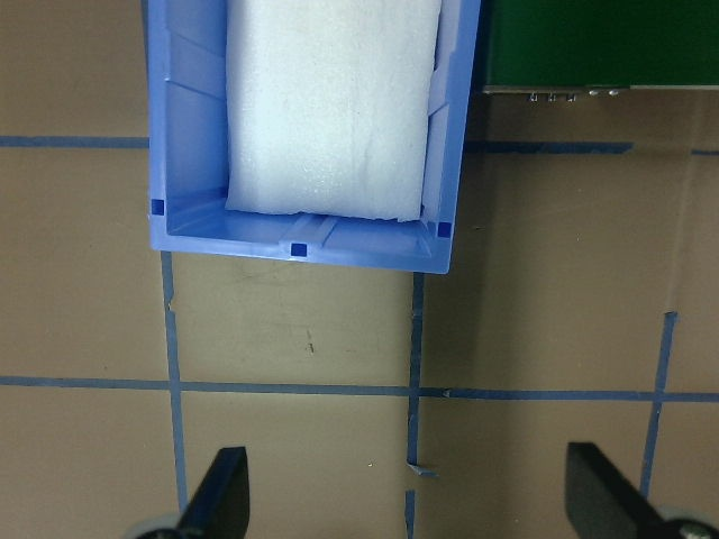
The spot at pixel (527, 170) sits 466 mm from the camera.
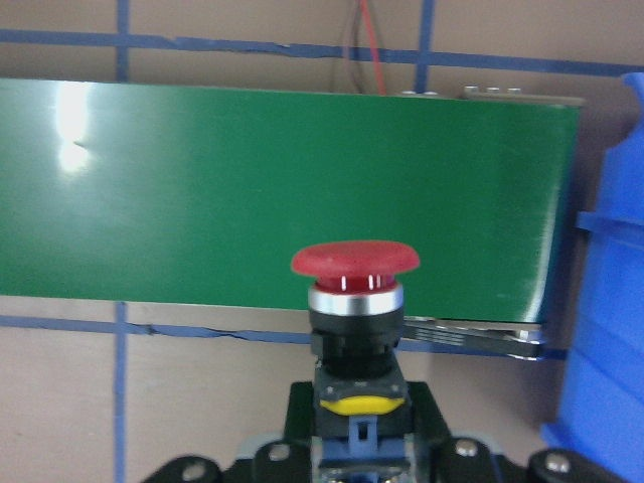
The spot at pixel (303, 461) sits 111 mm from the camera.
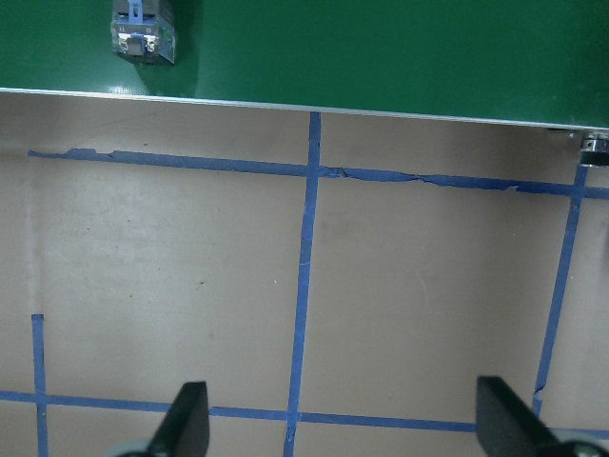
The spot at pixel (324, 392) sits 432 mm from the camera.
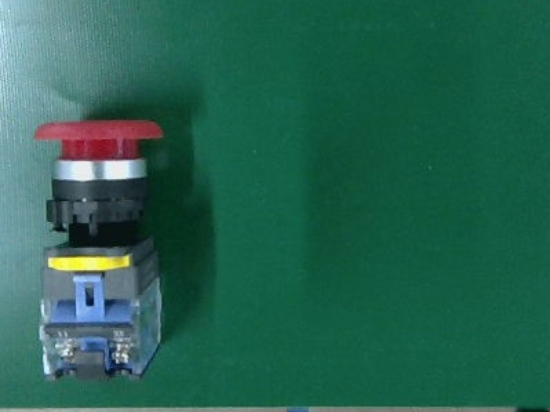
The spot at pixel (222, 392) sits 224 mm from the camera.
